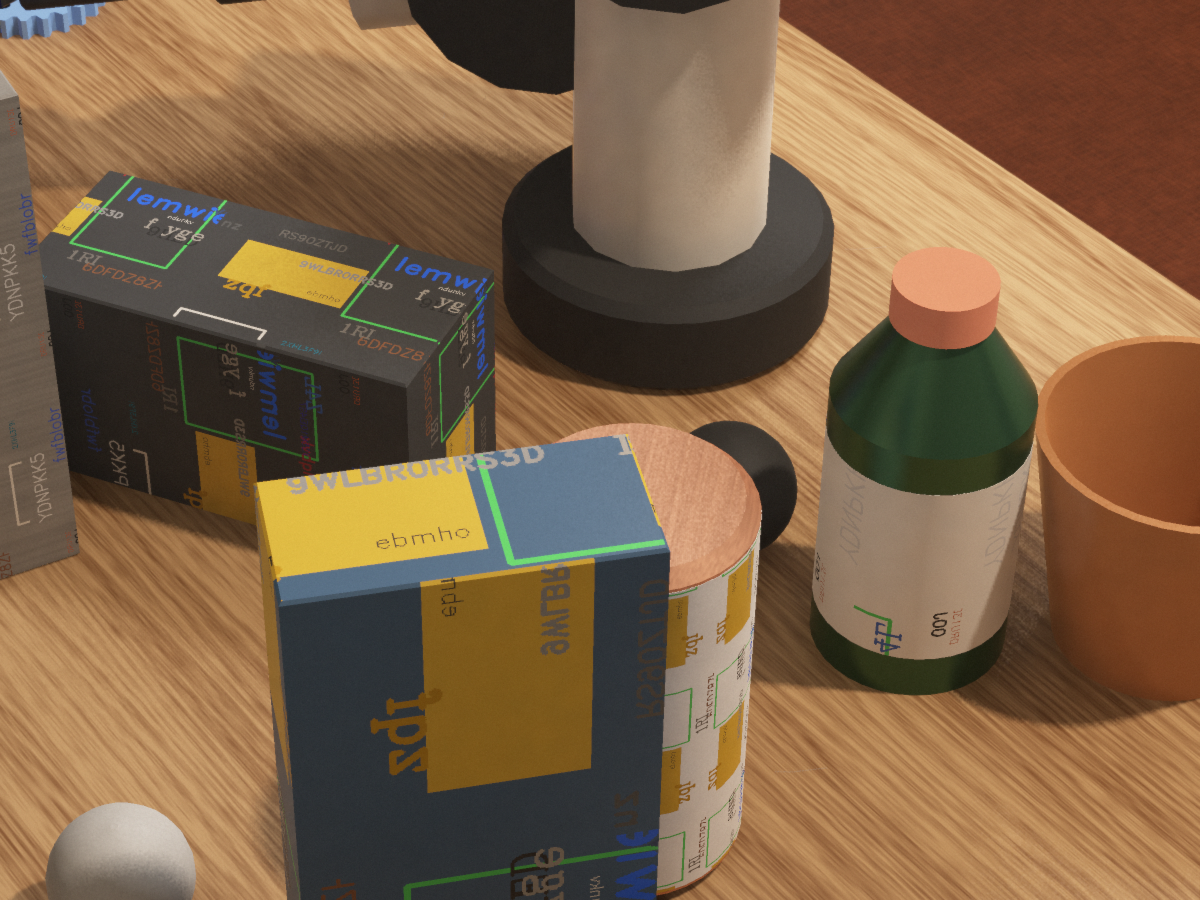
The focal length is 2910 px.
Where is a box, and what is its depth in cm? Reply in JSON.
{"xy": [256, 346], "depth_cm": 87.2}
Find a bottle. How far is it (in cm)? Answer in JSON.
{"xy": [923, 484], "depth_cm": 81.4}
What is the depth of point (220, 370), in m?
0.884
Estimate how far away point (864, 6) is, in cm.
272.6
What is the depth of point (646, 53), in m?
0.917
